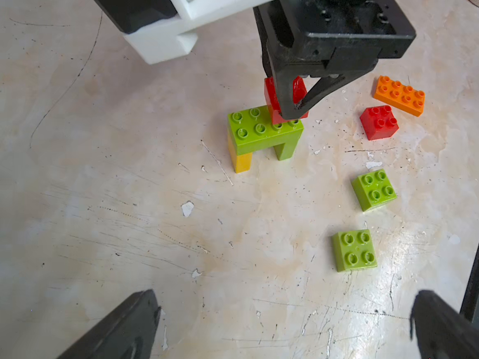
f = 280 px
Taken left-right from the claw, the small green brick located at 355,251 is located 0.069 m to the right.
Taken left-right from the claw, the yellow leg located at 241,160 is located 0.036 m to the left.
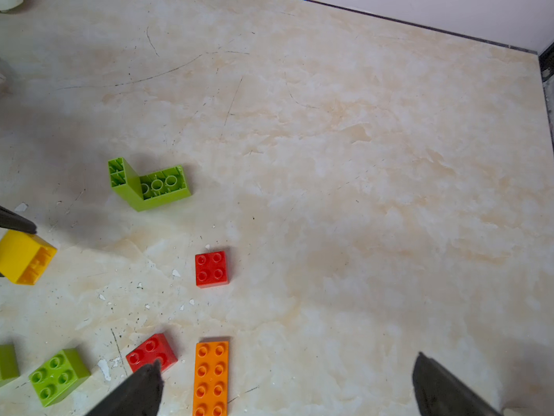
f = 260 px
Taken left-right from the claw, the yellow brick located at 23,253 is located 0.213 m to the left.
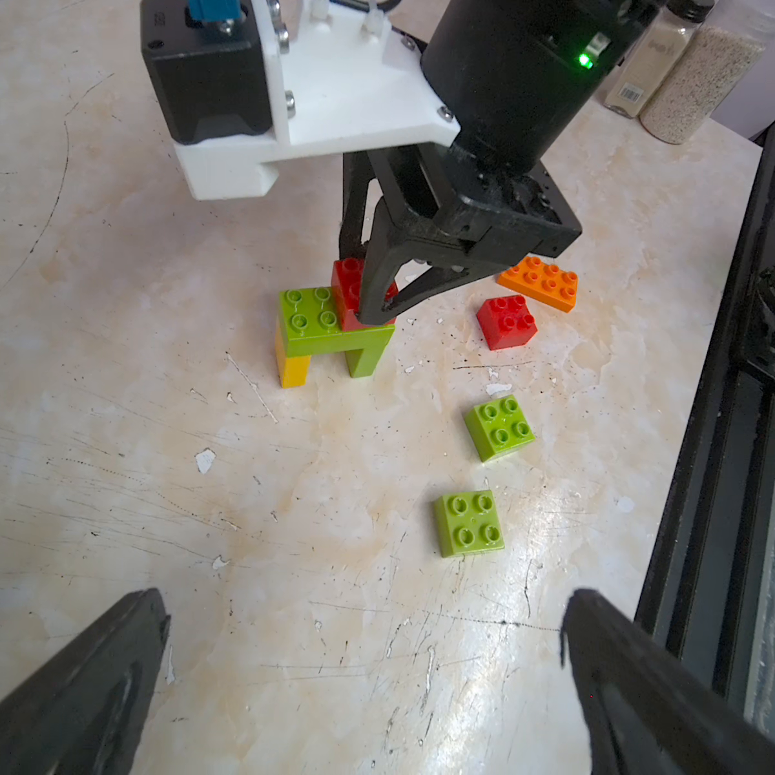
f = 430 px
Taken left-right from the claw, the yellow leg located at 293,367 is located 0.038 m to the left.
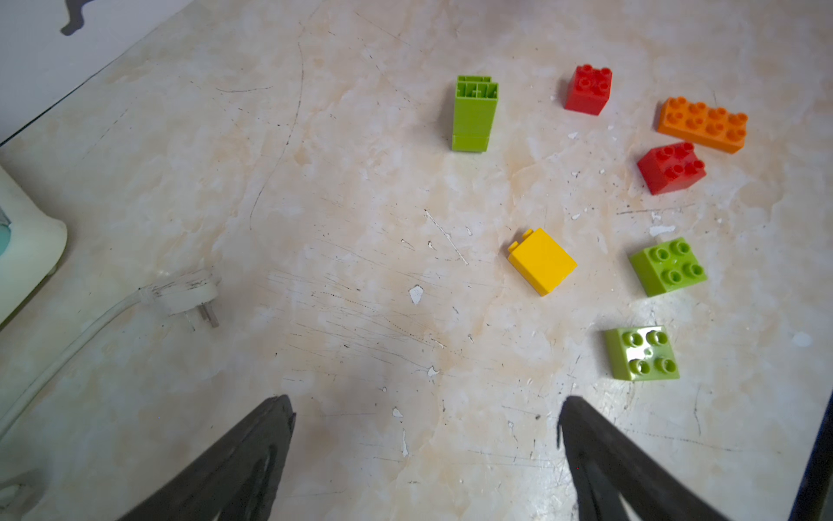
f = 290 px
Taken left-right from the claw, the small green brick located at 666,266 is located 0.177 m to the right.
